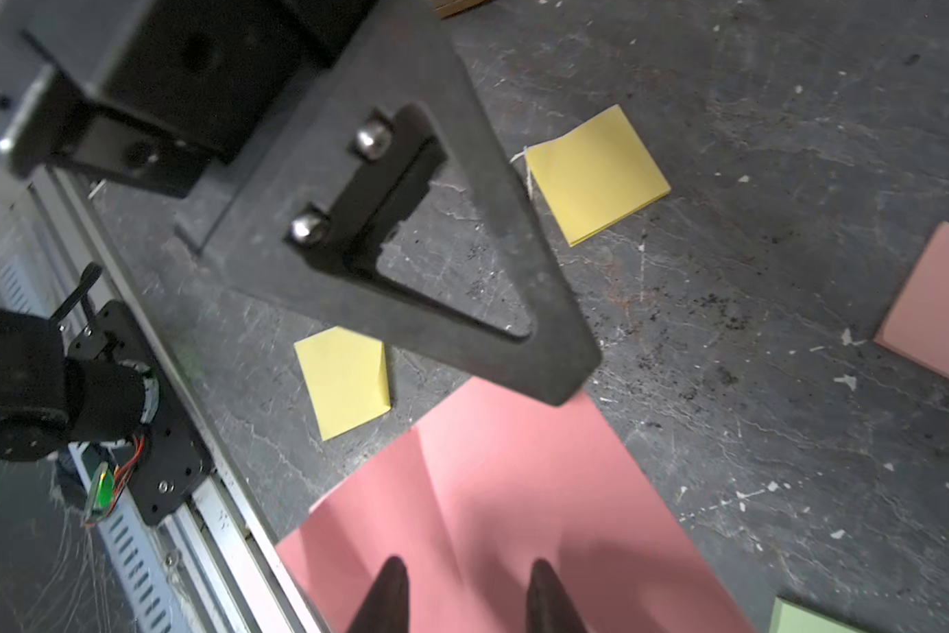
Would a student be correct in claiming the camera is closer to the pink page at 511,481 than to the thin yellow page at 594,170?
yes
If this were one lens of a stereo pair, which would show the larger disparity between left and right images: the thin yellow page at 594,170 or the pink page at 511,481?
the pink page
